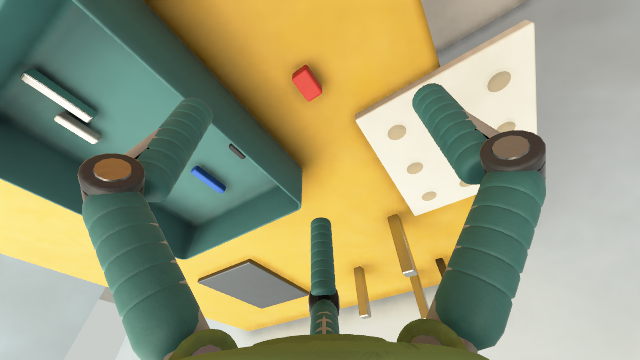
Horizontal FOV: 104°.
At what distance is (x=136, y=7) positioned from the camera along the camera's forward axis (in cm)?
14.3

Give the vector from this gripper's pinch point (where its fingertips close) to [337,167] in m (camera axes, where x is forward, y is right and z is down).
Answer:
(0.127, 0.020, 0.000)

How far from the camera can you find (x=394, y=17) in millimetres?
164

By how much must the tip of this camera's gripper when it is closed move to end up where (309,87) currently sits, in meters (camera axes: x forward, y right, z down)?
(0.054, -0.005, -0.055)

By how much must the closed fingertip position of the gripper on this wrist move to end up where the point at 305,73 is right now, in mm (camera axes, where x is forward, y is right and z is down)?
(47, -8, -62)

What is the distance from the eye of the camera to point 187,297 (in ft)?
0.189

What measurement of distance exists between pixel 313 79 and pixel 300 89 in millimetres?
12

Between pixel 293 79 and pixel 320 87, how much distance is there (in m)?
0.021

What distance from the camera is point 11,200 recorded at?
277 mm

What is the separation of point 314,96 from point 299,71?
0.81 inches

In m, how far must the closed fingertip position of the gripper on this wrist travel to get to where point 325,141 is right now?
0.106

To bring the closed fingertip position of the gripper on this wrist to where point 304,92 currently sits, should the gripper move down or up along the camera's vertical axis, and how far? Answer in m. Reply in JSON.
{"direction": "up", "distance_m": 0.052}

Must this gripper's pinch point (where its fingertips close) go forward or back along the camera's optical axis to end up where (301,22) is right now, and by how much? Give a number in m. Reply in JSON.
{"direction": "forward", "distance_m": 0.035}

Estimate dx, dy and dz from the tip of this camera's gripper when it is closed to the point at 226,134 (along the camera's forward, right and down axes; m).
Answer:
(0.037, -0.060, -0.017)

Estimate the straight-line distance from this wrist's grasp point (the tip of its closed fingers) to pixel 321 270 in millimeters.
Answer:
64

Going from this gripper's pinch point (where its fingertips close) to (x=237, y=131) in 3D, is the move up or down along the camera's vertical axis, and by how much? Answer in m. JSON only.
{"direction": "up", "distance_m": 0.022}

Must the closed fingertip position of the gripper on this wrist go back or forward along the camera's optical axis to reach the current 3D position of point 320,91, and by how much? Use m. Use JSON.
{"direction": "forward", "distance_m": 0.057}

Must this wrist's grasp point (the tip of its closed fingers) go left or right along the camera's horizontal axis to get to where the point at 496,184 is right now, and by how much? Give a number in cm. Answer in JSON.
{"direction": "right", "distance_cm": 4.7}

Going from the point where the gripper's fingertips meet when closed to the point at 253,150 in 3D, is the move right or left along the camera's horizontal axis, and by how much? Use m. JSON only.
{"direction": "left", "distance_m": 0.048}

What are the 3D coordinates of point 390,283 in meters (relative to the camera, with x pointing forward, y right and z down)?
(0.462, 0.131, 0.192)
